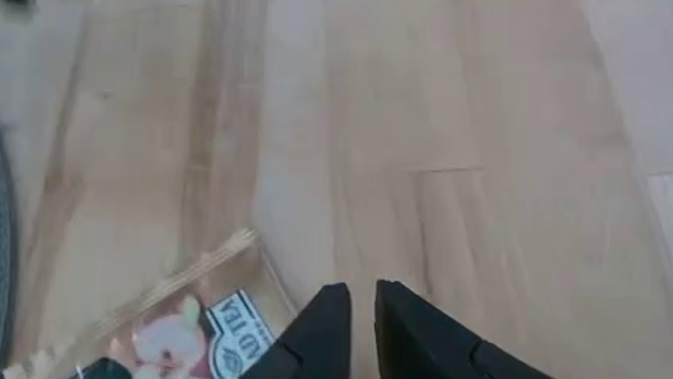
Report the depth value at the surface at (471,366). Roughly 6.7 cm
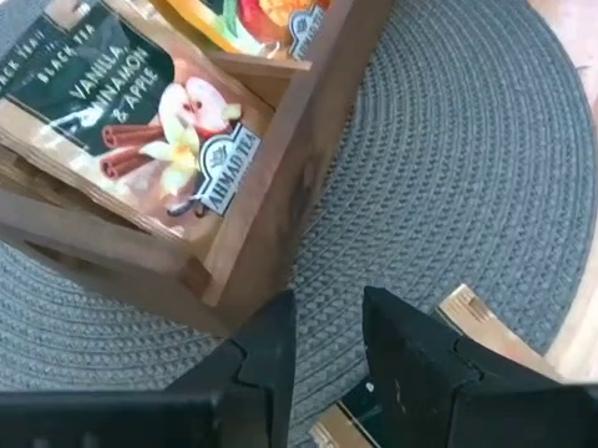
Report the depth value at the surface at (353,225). Roughly 15.8 cm
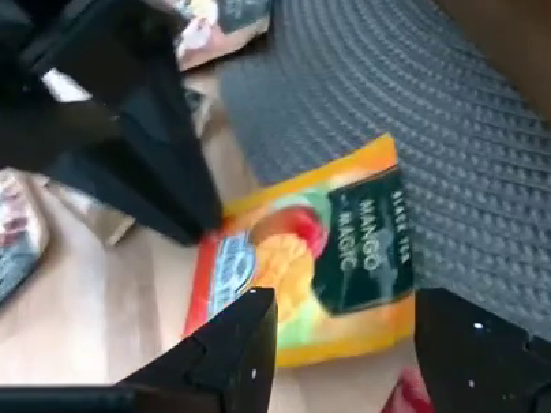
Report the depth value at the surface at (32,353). Roughly 17.8 cm
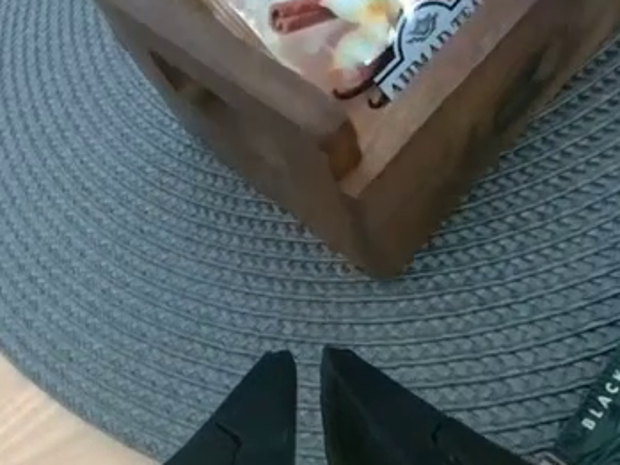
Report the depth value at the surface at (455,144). Roughly 12.6 cm
